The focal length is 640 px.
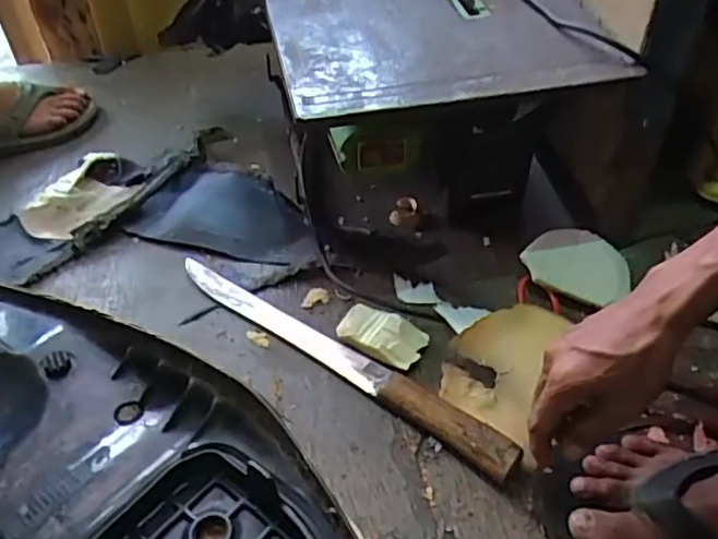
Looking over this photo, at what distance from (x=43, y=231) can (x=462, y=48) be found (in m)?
0.541

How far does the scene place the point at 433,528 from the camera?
0.543 m

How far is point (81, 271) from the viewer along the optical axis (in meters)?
0.756

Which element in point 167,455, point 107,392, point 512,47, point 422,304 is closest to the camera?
point 167,455

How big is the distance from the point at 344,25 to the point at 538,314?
0.350 metres

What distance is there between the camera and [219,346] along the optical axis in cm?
67.3

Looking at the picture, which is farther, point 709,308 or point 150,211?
point 150,211

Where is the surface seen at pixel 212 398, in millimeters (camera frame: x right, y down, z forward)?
(-117, 103, 515)

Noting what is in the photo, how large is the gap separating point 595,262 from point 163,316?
18.91 inches

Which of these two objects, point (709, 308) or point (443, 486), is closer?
point (709, 308)

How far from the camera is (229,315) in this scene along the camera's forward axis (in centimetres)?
69.7

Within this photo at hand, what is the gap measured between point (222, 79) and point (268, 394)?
54.6 cm

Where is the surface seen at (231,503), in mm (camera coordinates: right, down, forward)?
(-91, 167, 459)

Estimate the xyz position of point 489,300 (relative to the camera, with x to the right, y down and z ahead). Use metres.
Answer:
(0.151, 0.036, 0.746)

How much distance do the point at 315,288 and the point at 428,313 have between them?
0.427 feet

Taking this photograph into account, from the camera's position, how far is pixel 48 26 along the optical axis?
3.509 ft

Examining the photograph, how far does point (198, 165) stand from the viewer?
0.839 meters

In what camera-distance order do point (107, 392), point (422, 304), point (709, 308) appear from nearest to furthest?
point (709, 308) → point (107, 392) → point (422, 304)

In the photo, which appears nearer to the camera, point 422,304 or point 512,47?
point 512,47

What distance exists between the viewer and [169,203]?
2.653 feet

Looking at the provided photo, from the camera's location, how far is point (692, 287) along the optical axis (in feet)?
1.421

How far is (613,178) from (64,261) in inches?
24.67

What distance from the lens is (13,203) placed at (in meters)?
0.848
